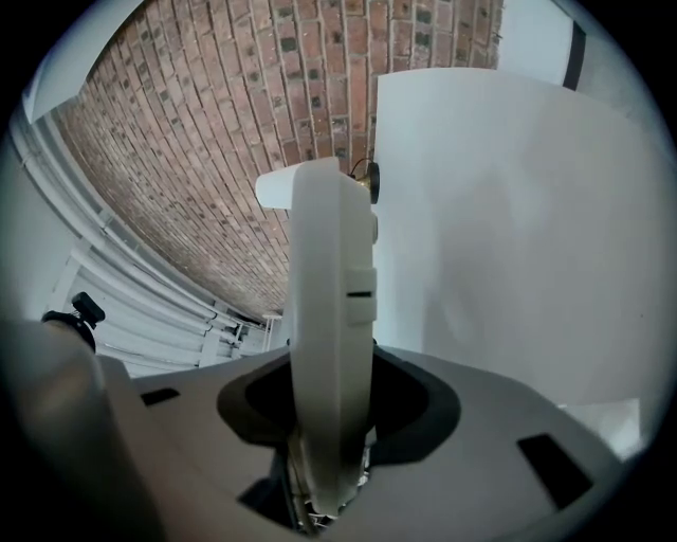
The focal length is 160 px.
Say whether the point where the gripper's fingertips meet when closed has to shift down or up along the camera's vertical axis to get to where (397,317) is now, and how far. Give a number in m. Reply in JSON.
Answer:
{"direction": "down", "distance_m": 0.043}

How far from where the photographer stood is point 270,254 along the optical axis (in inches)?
38.21

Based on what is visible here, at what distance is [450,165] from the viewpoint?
11.5 cm

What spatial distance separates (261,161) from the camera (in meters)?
0.485

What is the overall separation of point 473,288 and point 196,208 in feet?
3.407

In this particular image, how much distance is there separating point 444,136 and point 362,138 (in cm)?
42.6

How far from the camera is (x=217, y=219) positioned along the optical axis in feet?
2.325

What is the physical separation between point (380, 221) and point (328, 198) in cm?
41.9

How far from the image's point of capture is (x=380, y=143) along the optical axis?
0.358 m

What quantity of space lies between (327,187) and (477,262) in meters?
0.118

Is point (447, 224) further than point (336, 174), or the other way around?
point (447, 224)

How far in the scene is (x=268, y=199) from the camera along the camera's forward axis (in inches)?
17.56

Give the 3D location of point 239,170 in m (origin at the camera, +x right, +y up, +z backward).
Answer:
(-0.382, 0.380, -0.504)

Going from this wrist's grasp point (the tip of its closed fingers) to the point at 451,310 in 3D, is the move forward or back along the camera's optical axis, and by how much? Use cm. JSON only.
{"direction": "forward", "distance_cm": 2.5}

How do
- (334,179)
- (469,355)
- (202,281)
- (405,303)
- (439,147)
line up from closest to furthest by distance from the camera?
(334,179) < (469,355) < (439,147) < (405,303) < (202,281)

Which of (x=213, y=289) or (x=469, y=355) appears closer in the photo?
(x=469, y=355)

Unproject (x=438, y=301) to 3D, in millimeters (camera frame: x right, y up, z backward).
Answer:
(108, -35, -155)

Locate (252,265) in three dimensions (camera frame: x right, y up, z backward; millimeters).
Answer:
(-625, 28, -1080)

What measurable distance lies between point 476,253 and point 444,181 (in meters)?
0.080

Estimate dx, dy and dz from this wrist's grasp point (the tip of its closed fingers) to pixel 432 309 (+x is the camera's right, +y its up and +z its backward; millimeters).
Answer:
(116, 6, -61)

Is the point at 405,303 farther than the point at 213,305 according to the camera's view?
No

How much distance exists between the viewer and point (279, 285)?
4.431 ft

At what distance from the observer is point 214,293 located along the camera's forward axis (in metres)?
1.655

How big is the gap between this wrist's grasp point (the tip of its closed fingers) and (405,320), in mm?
194

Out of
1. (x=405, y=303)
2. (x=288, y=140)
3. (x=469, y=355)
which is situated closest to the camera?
(x=469, y=355)

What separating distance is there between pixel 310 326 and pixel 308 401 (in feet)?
0.112

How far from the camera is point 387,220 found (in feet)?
1.207
